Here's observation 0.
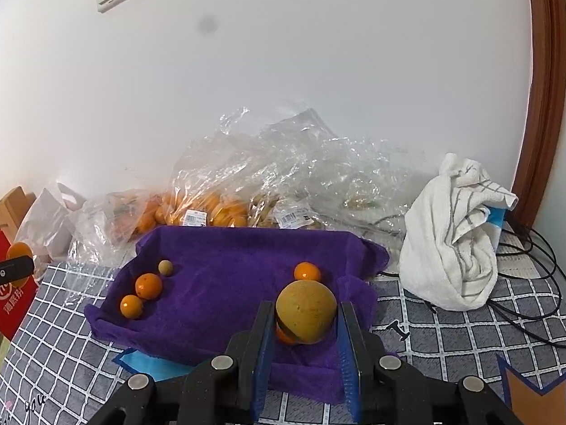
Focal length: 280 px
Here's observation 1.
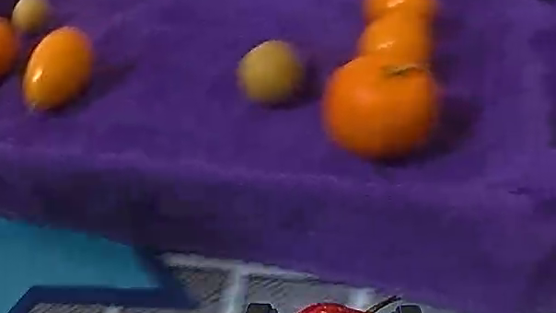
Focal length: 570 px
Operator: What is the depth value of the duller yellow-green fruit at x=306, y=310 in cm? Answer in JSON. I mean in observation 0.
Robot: {"estimate_cm": 11.3}
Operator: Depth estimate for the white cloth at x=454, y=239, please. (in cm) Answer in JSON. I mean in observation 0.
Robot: {"estimate_cm": 30.7}
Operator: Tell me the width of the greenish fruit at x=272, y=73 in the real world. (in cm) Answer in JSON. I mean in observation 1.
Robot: {"estimate_cm": 2.8}
